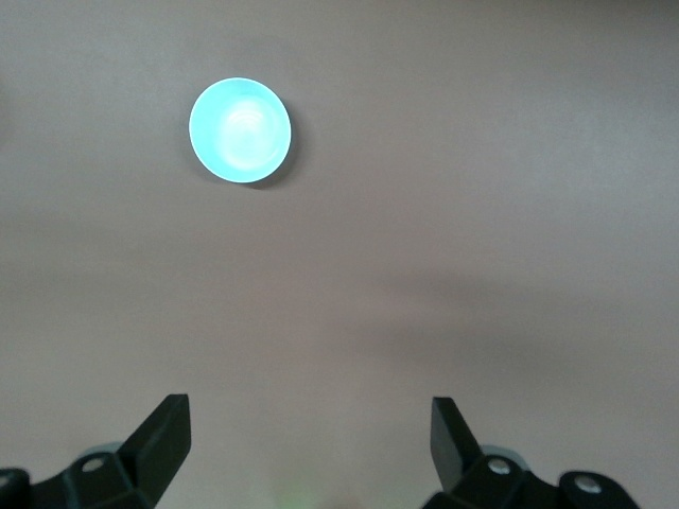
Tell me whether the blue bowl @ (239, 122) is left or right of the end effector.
left
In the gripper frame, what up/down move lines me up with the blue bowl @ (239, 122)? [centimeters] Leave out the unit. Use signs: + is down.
-18.7
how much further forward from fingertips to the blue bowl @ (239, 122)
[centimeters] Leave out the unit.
38.2
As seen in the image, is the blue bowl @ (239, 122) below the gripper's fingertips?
no
